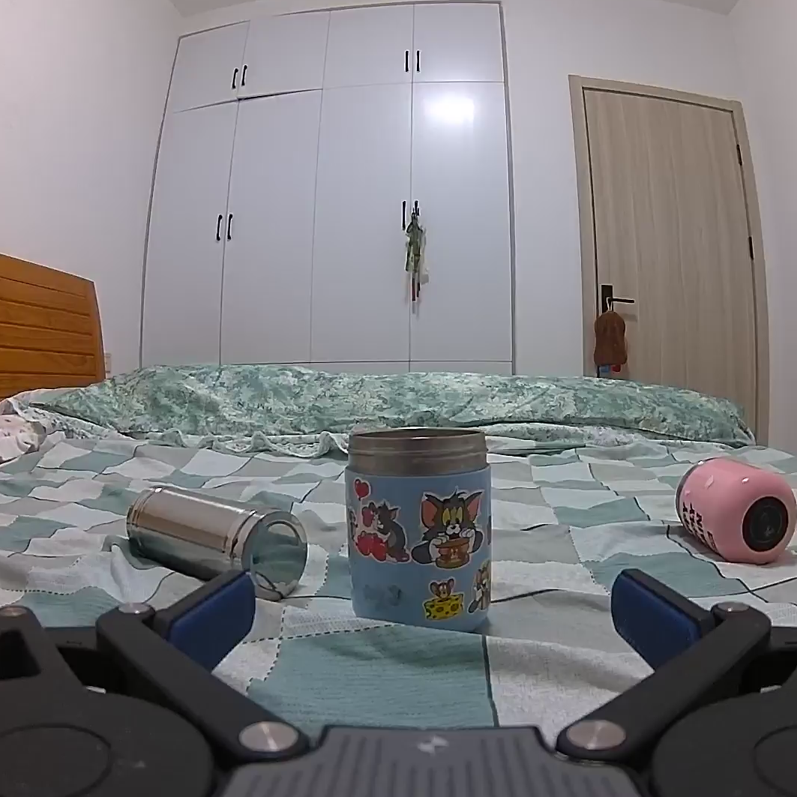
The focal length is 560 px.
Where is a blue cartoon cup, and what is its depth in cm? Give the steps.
Position in the image: (417, 528)
Edges: (346, 529), (490, 529)
Size in the image = 490 - 346 = 144 px
True size: about 7.9 cm
Distance = focal length * true size / size in the image = 560 * 7.9 / 144 = 30.7 cm
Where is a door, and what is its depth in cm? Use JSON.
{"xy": [670, 236], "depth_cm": 231.7}
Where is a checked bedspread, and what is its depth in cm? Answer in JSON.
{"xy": [543, 536], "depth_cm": 51.6}
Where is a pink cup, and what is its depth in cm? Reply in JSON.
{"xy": [738, 510], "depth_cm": 40.3}
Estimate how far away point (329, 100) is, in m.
2.312
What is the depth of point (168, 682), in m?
0.070
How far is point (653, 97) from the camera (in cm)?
225.3
